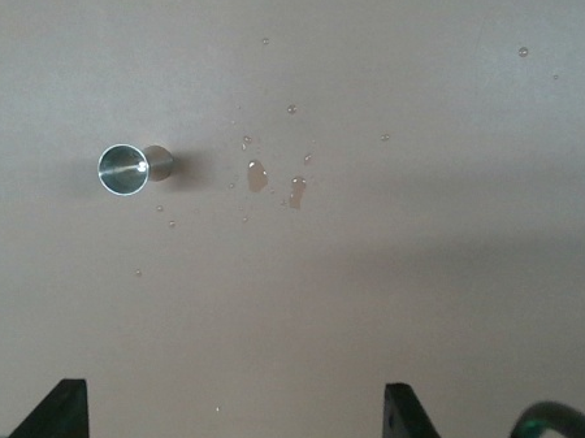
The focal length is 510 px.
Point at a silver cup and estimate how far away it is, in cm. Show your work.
Location: (126, 167)
Endpoints: (135, 147), (135, 193)
Apparent span = 193 - 147 = 46 px
True span: about 4.3 cm
Distance from the camera = focal length * true span / apparent span = 510 * 4.3 / 46 = 47.7 cm
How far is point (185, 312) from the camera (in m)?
0.620
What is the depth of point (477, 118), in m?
0.569
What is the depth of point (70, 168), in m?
0.594
